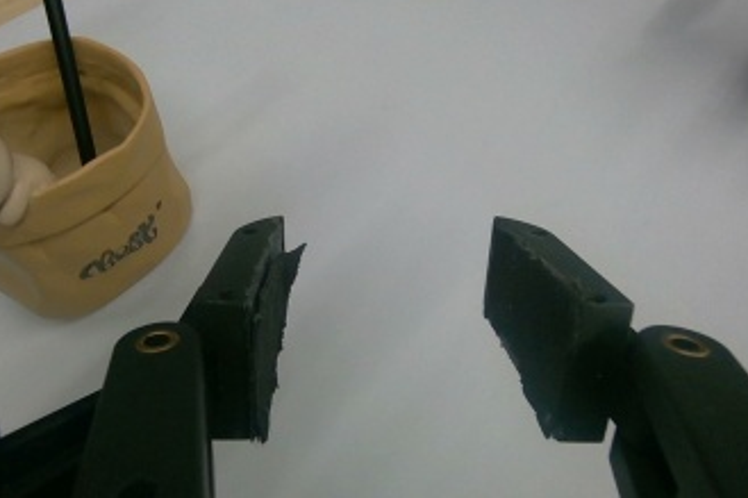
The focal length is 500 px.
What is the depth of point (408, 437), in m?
0.193
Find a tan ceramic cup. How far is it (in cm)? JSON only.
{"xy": [103, 226], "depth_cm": 17.1}
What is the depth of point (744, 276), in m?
0.239
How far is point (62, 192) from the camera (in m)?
0.149
